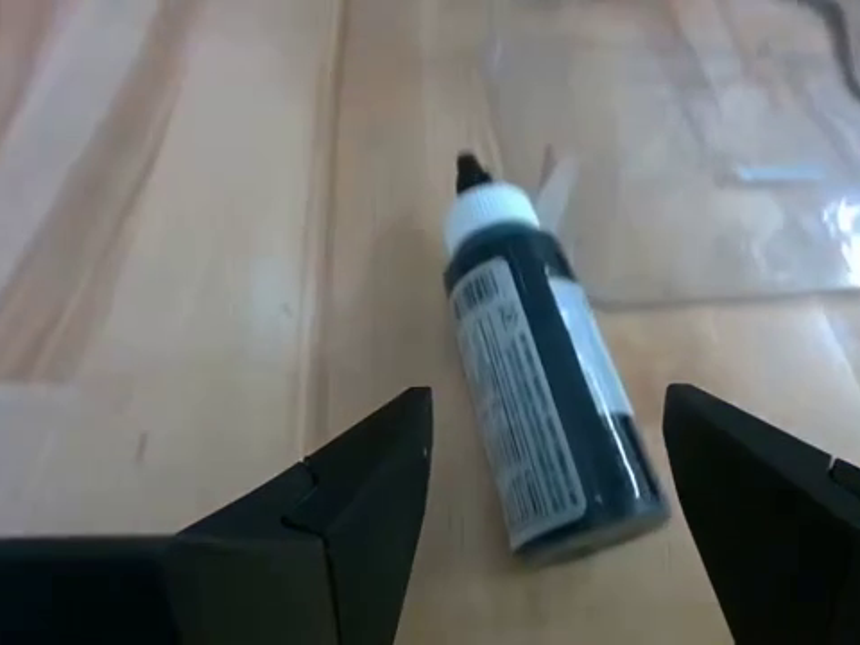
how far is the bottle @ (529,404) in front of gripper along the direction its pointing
1.4 centimetres
